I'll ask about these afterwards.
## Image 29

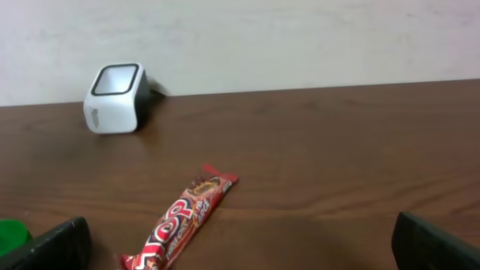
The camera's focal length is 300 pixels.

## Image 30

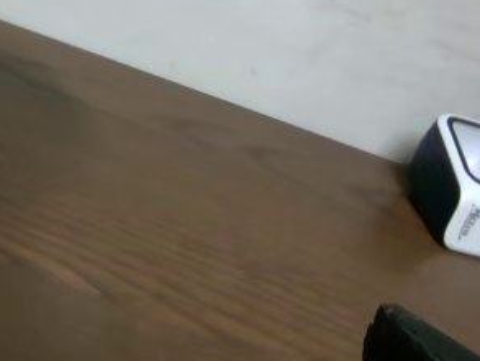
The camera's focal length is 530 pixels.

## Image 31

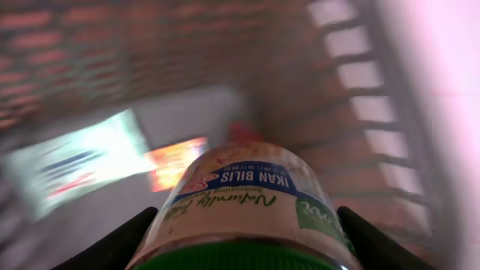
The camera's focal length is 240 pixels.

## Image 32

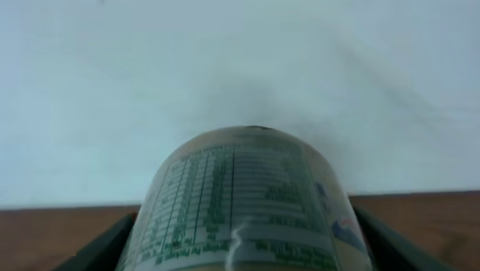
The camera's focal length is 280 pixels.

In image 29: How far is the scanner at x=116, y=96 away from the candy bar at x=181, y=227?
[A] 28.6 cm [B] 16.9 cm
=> A
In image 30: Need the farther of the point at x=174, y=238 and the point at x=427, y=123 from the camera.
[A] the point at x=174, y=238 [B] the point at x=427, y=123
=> B
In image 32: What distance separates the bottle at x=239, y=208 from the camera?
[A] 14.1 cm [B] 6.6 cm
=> B
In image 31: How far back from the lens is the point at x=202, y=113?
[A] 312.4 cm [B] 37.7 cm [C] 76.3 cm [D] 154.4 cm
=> B
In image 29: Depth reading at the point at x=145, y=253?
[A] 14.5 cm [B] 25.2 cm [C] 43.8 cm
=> B
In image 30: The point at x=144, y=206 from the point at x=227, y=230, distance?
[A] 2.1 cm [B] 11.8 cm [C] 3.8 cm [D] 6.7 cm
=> D
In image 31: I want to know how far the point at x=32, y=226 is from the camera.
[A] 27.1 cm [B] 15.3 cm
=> A
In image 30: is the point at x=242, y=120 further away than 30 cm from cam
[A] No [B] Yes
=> B
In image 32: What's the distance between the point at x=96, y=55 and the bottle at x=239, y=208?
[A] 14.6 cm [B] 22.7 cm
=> B
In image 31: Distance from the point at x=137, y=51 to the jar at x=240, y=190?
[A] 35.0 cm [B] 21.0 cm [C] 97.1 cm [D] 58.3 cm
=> B
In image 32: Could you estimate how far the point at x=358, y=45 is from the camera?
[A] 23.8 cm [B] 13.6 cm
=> A
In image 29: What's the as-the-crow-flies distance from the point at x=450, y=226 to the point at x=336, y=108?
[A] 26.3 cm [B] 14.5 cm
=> A
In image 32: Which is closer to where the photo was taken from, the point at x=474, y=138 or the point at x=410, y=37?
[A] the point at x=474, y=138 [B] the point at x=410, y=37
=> B
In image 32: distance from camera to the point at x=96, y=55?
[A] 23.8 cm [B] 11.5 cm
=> A
